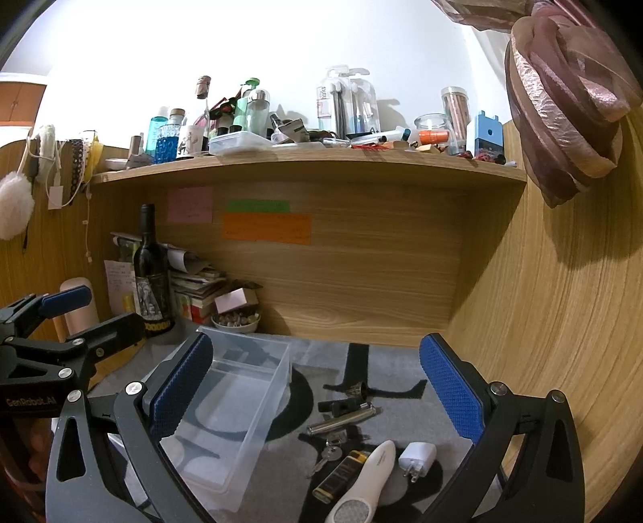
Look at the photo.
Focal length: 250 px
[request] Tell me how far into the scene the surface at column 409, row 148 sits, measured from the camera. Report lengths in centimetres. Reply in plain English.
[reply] The depth is 25.2 cm.
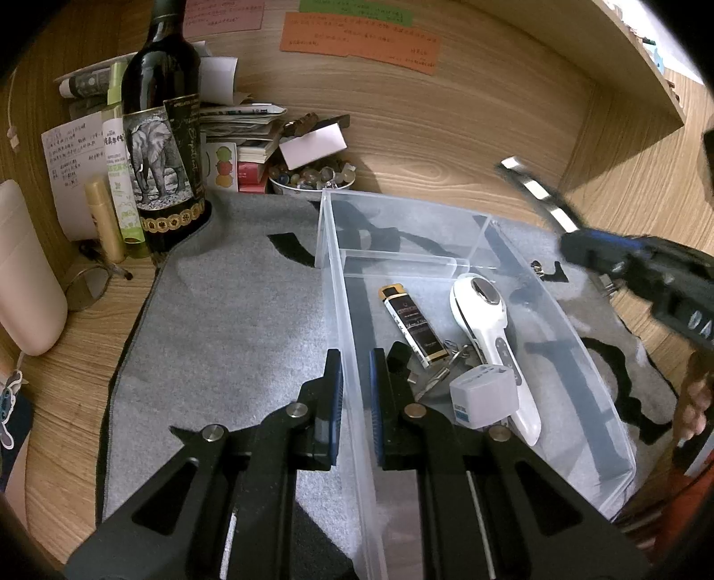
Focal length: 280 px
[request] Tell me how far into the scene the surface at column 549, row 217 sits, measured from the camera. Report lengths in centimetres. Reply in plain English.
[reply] The depth is 13.2 cm.
